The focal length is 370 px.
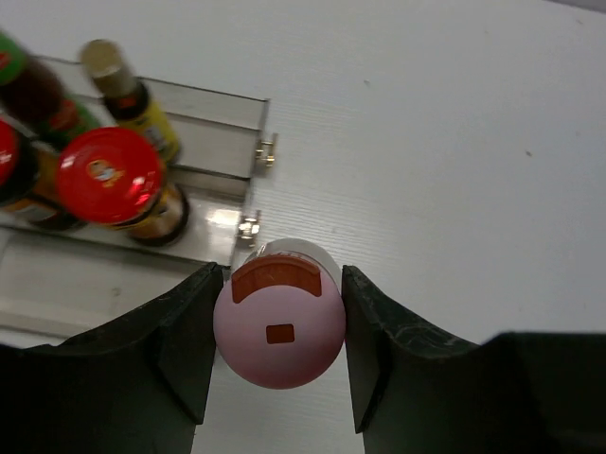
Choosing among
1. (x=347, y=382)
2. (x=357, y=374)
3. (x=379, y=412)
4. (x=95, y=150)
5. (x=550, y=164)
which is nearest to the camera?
(x=379, y=412)

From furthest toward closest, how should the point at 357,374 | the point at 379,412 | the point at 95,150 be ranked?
1. the point at 95,150
2. the point at 357,374
3. the point at 379,412

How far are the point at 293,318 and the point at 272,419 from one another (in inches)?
10.59

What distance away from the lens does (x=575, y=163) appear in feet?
1.415

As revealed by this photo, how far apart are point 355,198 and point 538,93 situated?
0.268 meters

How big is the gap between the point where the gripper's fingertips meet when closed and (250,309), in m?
0.028

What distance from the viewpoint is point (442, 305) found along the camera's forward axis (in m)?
0.385

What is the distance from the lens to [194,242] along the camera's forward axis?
372mm

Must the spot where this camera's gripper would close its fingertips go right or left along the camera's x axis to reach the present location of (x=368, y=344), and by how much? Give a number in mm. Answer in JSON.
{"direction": "right", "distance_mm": 21}

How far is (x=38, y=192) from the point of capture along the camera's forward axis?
288 mm

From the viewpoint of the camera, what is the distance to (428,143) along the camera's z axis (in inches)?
16.41

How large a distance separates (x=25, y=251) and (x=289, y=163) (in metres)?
0.273

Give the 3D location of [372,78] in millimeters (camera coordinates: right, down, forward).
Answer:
(88, -175, 424)

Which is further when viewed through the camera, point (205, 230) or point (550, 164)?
point (550, 164)

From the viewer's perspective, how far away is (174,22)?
1.353ft

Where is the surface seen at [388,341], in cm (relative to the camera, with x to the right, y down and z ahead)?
(1.8, 2.2, 7.3)

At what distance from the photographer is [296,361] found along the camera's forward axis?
0.416 feet

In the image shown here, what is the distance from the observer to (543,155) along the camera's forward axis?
42.9 centimetres

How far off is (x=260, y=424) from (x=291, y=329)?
0.268 meters

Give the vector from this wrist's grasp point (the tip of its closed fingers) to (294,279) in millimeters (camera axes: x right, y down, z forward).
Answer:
(5, 0, -21)

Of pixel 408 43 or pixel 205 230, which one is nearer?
pixel 205 230

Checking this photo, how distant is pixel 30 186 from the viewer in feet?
0.903

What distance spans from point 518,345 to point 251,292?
10.0 centimetres

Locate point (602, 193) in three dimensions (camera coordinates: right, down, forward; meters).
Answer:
(0.357, -0.043, 0.427)

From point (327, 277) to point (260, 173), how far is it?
276 mm

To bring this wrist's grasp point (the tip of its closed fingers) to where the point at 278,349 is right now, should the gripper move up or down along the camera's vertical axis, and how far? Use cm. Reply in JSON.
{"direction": "down", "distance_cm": 2.4}

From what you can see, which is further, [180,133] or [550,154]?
[550,154]
